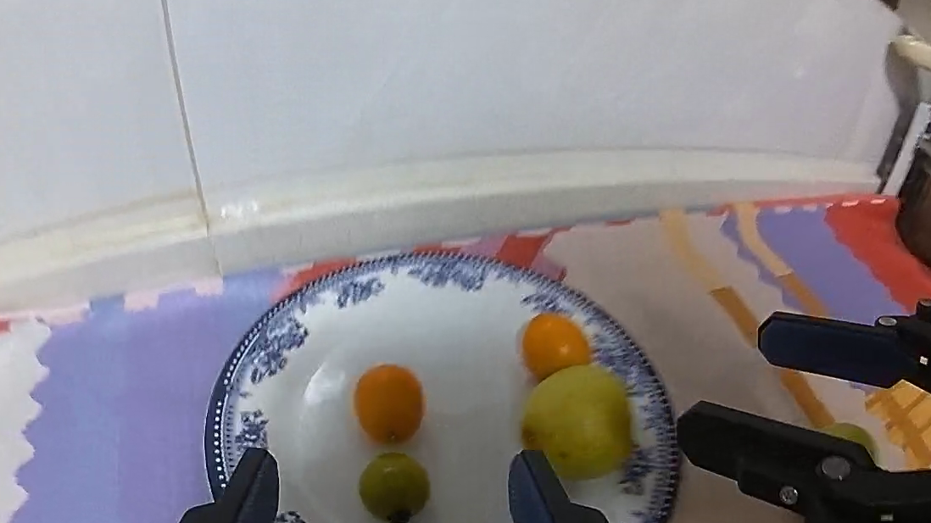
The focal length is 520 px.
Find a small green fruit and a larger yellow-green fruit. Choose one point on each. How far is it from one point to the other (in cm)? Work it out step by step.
Small green fruit: at (394, 488), depth: about 19.3 cm
Larger yellow-green fruit: at (577, 421), depth: about 19.3 cm
Offset across the image: about 7.6 cm
Depth offset = 19.3 - 19.3 = 0.0 cm
Distance = sqrt(offset across the image^2 + depth offset^2) = sqrt(7.6^2 + 0.0^2) = 7.6 cm
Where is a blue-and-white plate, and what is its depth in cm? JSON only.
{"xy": [264, 362], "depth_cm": 25.4}
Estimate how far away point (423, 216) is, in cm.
30.7
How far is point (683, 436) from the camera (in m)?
0.12
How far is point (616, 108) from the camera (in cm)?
29.8
